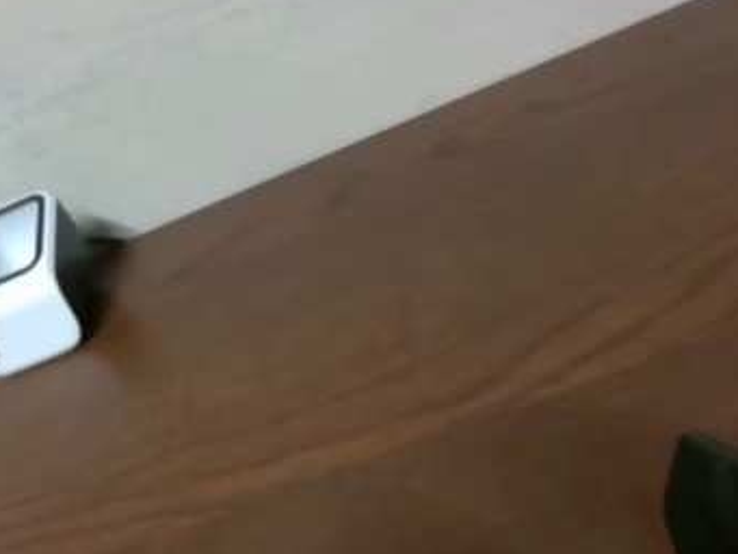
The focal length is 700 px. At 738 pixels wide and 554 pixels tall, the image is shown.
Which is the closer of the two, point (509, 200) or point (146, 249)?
point (509, 200)

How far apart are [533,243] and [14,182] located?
438mm

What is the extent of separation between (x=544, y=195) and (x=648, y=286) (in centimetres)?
10.9

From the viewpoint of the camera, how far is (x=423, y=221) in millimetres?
460

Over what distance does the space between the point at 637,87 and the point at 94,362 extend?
420mm

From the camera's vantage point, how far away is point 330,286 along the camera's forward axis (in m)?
0.442

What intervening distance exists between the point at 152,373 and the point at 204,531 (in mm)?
142

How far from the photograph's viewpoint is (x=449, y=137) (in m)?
0.543

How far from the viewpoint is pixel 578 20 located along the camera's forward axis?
0.574 m

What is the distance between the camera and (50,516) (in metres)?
0.366

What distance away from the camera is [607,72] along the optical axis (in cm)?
53.5

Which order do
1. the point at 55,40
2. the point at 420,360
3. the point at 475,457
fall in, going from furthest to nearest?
the point at 55,40 > the point at 420,360 > the point at 475,457

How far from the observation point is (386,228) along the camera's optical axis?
18.60 inches

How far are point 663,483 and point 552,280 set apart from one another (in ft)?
0.426

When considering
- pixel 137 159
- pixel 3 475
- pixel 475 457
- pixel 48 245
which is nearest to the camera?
pixel 475 457

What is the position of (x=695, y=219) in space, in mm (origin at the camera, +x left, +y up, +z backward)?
(-163, 29, -370)

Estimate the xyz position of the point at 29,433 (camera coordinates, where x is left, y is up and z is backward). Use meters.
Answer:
(0.218, -0.101, -0.433)

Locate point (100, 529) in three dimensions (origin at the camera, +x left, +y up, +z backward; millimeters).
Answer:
(136, -128, -346)

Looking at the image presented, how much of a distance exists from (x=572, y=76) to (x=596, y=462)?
0.356 meters

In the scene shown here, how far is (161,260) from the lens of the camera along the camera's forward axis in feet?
1.825

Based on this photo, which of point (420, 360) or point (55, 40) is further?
point (55, 40)

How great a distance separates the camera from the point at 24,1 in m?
0.500

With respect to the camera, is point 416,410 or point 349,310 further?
point 349,310
